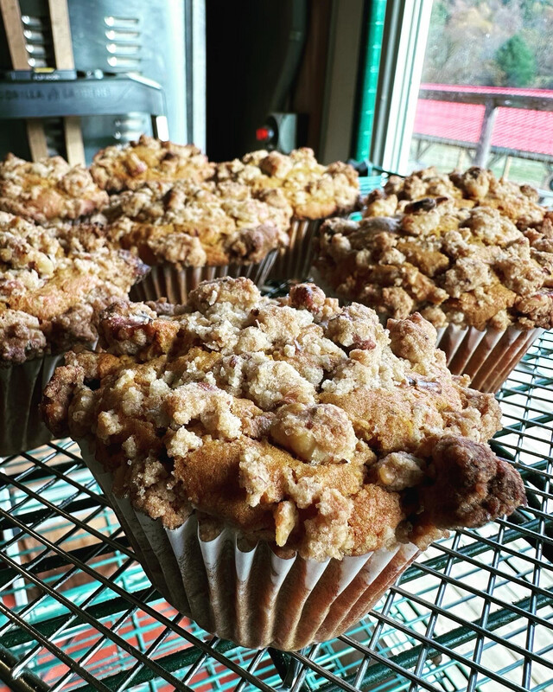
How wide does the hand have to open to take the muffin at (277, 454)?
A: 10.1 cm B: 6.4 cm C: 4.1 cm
A: 10.1 cm
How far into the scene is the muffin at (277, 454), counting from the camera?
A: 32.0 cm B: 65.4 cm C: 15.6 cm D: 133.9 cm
C: 15.6 cm
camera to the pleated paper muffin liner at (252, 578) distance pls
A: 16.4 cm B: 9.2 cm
A: 16.4 cm
